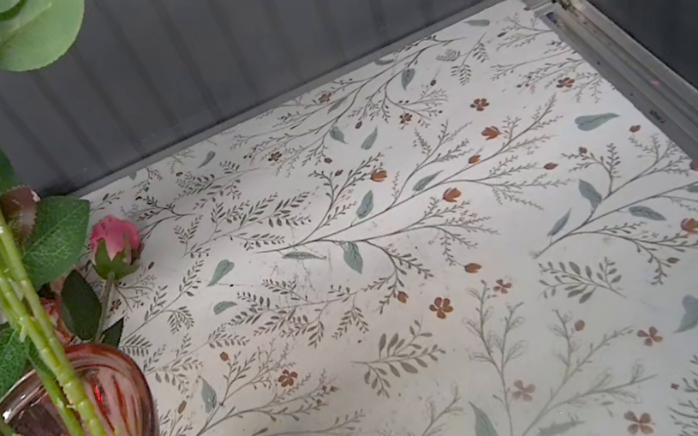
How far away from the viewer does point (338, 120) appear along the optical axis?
63.0 cm

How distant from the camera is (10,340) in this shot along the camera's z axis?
21.4 cm

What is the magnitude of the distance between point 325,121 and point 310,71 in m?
0.109

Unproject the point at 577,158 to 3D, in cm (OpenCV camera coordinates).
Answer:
(18.0, -4.7, 50.5)

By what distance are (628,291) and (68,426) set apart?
359 mm

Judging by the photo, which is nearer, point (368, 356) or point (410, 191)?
point (368, 356)

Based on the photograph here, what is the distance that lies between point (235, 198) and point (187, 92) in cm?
17.5

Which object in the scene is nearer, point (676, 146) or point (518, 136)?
point (676, 146)

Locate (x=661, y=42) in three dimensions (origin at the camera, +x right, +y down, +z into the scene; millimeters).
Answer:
(286, -157, 591)

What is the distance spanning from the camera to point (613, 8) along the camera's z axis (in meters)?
0.649

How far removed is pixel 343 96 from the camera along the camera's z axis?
65.3cm

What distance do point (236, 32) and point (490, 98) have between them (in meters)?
0.293

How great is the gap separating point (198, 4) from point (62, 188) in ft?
1.020

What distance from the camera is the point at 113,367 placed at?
23.0cm

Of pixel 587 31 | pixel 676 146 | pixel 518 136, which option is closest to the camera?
pixel 676 146

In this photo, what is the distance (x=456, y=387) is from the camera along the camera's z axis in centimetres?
41.6

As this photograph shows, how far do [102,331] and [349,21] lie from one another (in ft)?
1.401

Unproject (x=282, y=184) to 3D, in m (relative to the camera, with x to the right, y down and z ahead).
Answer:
(-0.074, -0.034, 0.595)

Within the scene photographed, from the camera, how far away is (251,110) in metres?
0.701

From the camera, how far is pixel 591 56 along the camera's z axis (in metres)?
0.582

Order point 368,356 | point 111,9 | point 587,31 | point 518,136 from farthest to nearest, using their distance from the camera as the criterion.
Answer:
point 587,31 → point 111,9 → point 518,136 → point 368,356

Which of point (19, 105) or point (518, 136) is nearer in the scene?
point (518, 136)

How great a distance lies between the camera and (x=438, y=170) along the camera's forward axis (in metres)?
0.542
